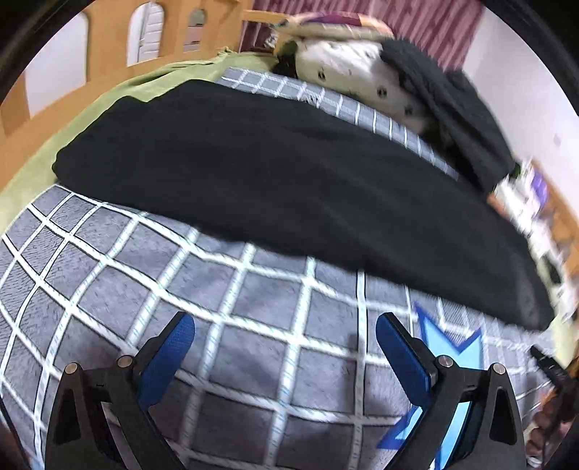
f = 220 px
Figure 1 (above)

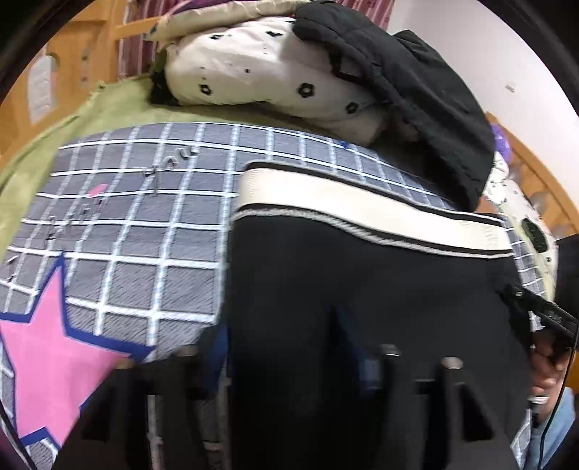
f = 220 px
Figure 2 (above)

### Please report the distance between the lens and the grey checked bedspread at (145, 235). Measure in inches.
5.9

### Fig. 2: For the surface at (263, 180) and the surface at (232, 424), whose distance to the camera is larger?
surface at (263, 180)

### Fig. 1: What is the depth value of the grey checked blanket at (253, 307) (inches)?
4.7

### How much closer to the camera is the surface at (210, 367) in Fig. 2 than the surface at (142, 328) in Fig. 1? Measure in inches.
0.9

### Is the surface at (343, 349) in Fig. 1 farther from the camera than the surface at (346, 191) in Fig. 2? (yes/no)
no

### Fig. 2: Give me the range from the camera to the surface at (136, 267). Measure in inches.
5.2

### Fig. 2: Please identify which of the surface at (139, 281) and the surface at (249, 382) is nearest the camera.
surface at (249, 382)

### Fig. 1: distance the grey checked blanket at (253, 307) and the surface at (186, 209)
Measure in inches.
3.2

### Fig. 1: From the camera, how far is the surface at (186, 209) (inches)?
5.6

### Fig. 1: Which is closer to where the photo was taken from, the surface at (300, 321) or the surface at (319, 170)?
surface at (300, 321)

